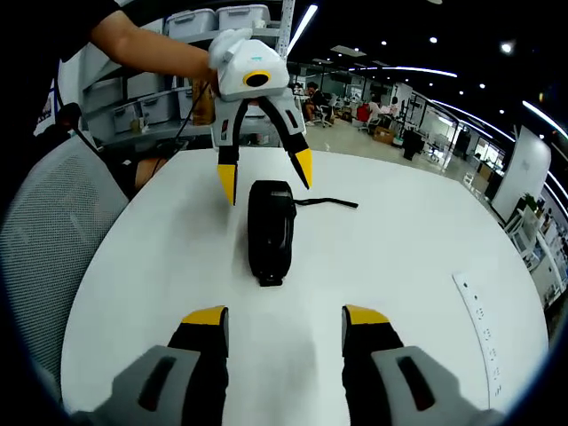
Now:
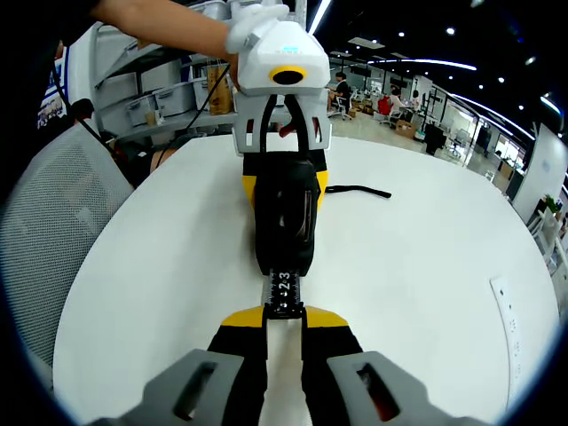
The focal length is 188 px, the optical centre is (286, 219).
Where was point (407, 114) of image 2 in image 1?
[386, 120]
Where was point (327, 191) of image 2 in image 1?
[300, 203]
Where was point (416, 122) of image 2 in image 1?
[394, 128]
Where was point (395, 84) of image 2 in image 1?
[375, 91]
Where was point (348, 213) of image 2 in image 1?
[321, 222]
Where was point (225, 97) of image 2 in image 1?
[209, 108]
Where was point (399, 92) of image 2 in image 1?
[379, 99]
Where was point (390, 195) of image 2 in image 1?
[360, 205]
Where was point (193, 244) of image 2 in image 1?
[186, 252]
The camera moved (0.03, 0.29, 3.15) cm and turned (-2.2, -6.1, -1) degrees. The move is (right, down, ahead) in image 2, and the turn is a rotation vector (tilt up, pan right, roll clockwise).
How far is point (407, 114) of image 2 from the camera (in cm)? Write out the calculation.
In image 1: (386, 120)
Lens distortion: too large to triangulate
Estimated depth ≈ 350.8 cm
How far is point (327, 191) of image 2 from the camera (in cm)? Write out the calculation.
In image 1: (300, 203)
Lens distortion: small
Without the rotation = (300, 203) rotated by (2.2, 6.1, 1) degrees = (321, 196)
Parallax in x = 321 - 327 = -6 px, too small to triangulate
Estimated depth ≈ 25.1 cm
